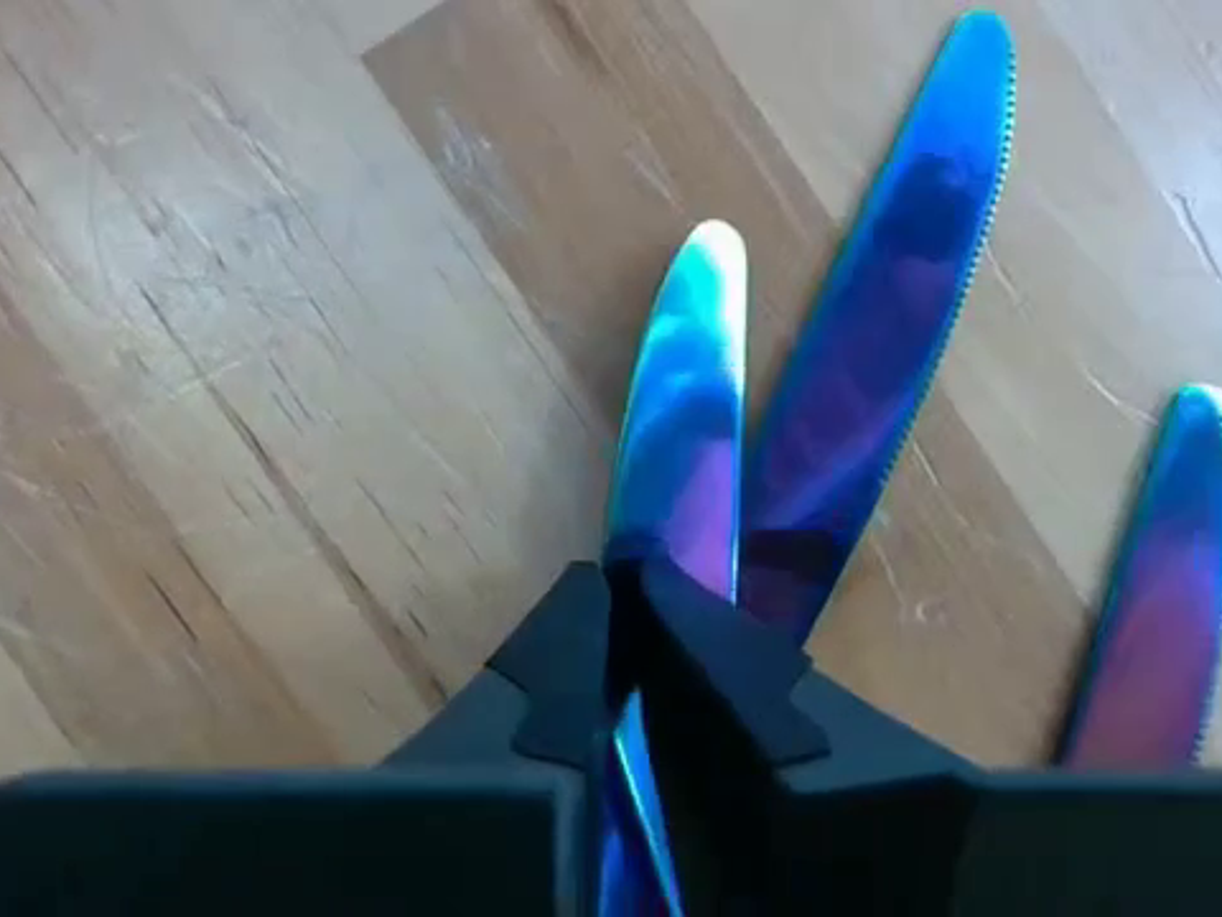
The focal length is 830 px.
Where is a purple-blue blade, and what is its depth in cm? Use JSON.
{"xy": [856, 380], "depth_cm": 10.6}
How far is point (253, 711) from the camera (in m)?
0.10
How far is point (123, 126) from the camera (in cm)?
9.9
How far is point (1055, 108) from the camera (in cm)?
10.7
